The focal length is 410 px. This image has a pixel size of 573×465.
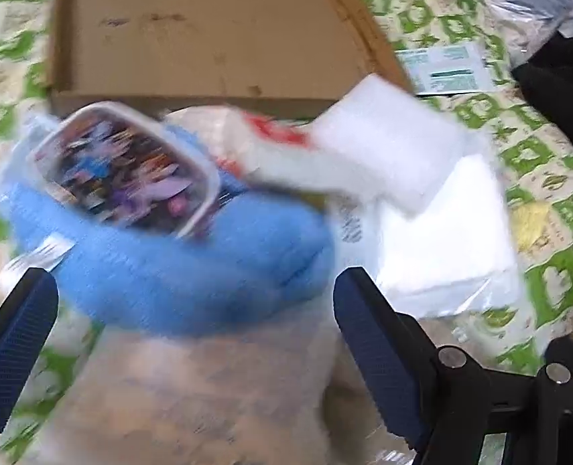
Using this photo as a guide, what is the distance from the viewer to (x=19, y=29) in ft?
0.82

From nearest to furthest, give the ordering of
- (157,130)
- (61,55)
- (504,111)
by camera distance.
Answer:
1. (157,130)
2. (61,55)
3. (504,111)

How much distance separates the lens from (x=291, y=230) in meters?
0.18

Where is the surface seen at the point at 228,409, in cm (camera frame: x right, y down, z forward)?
(-2.0, 7.3, 15.8)

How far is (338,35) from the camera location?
0.39 metres

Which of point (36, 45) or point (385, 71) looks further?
point (385, 71)

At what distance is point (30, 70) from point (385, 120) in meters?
0.24

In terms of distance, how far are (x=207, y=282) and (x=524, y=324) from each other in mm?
199

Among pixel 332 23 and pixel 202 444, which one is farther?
pixel 332 23

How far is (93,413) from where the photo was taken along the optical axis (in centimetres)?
14.5

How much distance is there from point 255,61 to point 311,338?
9.28 inches

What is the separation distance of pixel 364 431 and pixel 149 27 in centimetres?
32.2

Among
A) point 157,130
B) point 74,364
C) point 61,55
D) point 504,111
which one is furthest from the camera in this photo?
point 504,111

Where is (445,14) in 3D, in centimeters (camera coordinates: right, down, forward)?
(19.4, -23.3, 39.9)

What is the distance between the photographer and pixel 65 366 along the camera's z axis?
0.521ft

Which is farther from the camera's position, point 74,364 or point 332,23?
point 332,23

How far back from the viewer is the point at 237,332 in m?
0.18

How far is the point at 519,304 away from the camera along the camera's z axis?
0.759 feet

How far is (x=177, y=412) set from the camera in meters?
0.15

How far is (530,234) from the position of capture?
24.6 cm

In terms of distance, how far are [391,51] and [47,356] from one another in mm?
368

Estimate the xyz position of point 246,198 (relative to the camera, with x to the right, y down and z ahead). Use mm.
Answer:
(-18, -15, 183)
